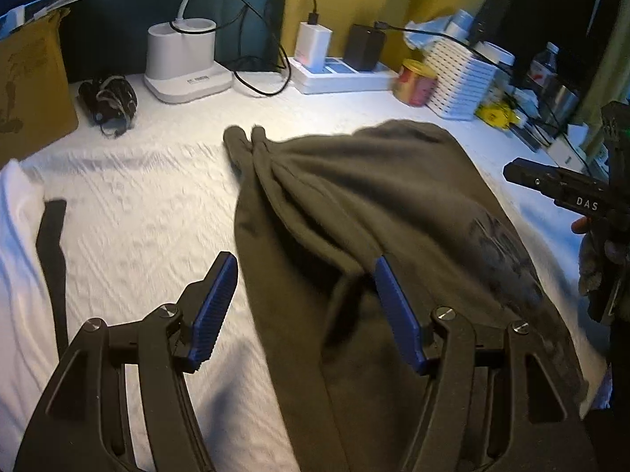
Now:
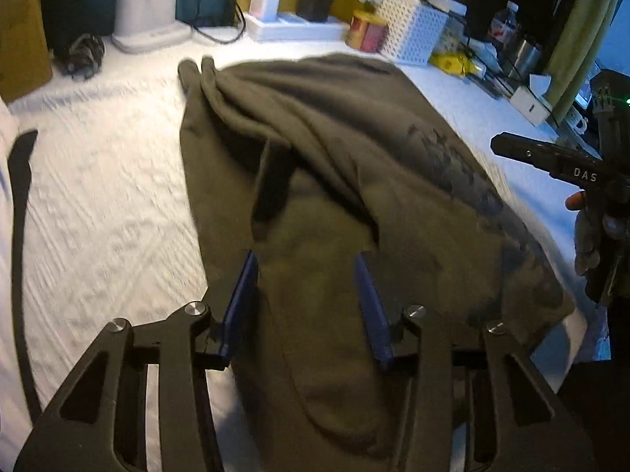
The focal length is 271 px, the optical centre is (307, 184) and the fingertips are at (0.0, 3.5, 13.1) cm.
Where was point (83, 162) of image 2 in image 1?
[123, 252]
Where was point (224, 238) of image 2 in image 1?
[295, 366]
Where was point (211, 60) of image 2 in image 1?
[263, 131]
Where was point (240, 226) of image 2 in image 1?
[309, 354]
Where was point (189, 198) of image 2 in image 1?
[252, 313]
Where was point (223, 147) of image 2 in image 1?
[286, 260]
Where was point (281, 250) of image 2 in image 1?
[350, 371]
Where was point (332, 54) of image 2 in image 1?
[386, 122]
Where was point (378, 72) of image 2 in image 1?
[433, 143]
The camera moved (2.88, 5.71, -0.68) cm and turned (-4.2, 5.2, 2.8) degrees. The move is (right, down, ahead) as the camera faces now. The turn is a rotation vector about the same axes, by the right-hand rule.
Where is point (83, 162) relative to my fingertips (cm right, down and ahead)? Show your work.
Same point in image 1: (123, 252)
Lens distortion: too large to triangulate
Depth ≈ 14.3 cm
Right of the camera ≈ -16.0 cm
Down from the camera ≈ -1.6 cm
Offset = (right, down, depth) − fingertips = (-16.0, -1.6, 14.3) − (0.0, 3.5, 13.1) = (-16.0, -5.1, 1.2) cm
Between the fingers? no
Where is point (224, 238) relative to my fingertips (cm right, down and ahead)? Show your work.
Same point in image 1: (295, 366)
Lens distortion: too large to triangulate
Depth ≈ 13.8 cm
Right of the camera ≈ -4.4 cm
Down from the camera ≈ 2.9 cm
Offset = (right, down, depth) − fingertips = (-4.4, 2.9, 13.8) − (0.0, 3.5, 13.1) = (-4.4, -0.6, 0.7) cm
Between the fingers? maybe
